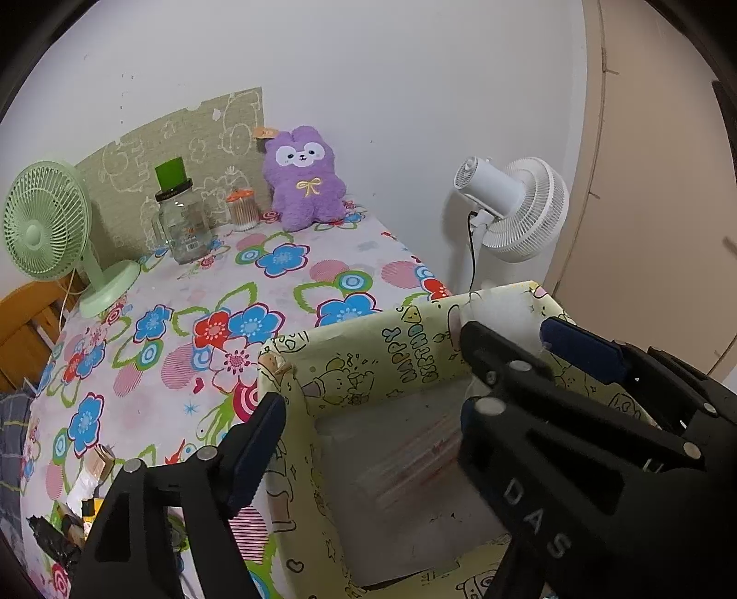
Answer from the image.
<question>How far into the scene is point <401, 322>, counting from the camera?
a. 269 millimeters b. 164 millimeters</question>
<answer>b.</answer>
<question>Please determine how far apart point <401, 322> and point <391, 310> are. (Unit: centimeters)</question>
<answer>0.9 centimeters</answer>
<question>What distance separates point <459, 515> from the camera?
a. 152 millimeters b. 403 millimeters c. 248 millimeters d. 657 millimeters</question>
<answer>a.</answer>
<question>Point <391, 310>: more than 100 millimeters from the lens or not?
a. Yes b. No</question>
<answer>a.</answer>
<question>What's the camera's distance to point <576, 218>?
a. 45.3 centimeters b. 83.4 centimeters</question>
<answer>b.</answer>
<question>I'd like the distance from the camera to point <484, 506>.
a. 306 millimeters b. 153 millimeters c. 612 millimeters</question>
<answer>b.</answer>
